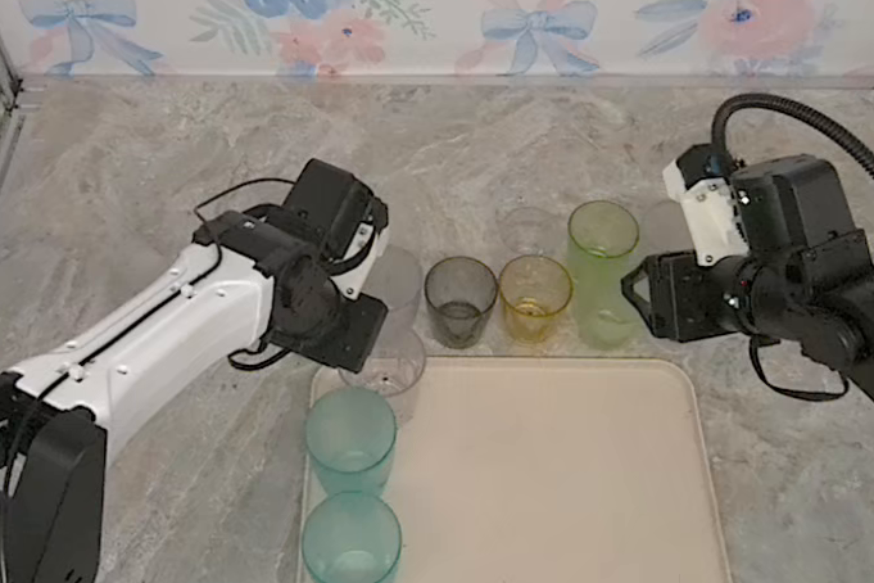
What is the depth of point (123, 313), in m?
0.56
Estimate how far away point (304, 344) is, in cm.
77.5
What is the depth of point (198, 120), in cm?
120.9
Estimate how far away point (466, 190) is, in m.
1.14
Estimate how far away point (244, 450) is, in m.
0.93
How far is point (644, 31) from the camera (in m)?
1.24
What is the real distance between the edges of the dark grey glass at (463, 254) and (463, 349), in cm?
9.7
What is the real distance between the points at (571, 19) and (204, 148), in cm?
48.9
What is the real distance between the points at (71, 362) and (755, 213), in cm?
44.2
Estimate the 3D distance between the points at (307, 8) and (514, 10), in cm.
26.0
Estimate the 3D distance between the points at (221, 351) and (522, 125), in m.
0.69
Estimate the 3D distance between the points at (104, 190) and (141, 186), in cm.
4.6
